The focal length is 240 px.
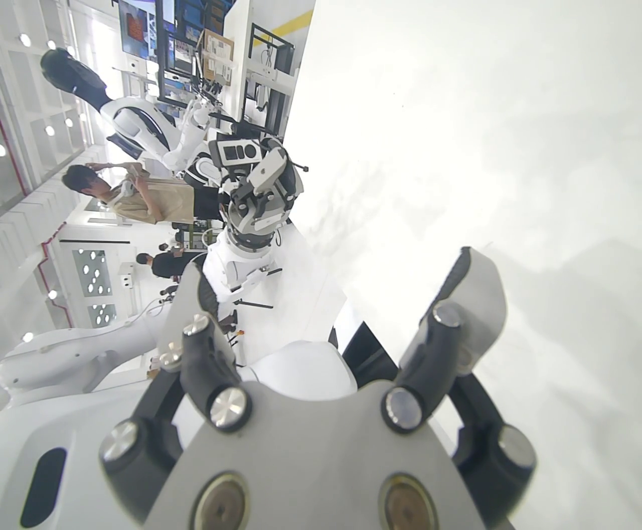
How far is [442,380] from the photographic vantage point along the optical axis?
0.218ft

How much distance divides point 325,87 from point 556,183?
416mm

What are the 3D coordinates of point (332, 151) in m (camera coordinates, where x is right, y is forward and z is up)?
(0.014, 0.414, 0.187)

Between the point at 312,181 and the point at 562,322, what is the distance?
0.42 m

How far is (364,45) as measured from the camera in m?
0.34

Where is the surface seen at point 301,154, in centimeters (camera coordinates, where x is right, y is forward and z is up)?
(-5.2, 51.5, 22.5)

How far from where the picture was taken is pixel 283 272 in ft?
7.39

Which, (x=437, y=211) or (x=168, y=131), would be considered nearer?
(x=437, y=211)

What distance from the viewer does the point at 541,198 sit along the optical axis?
17.7 centimetres

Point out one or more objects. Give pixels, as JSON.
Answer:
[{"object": "zip tie", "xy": [306, 168]}]

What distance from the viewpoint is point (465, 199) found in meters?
0.22

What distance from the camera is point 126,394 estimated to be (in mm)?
352

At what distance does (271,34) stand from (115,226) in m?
4.46

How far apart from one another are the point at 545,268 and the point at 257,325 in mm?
3181

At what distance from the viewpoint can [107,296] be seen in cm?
441.5

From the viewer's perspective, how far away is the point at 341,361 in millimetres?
527

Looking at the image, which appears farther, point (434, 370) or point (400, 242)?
point (400, 242)

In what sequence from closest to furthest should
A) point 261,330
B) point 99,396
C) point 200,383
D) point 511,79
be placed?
point 200,383
point 511,79
point 99,396
point 261,330
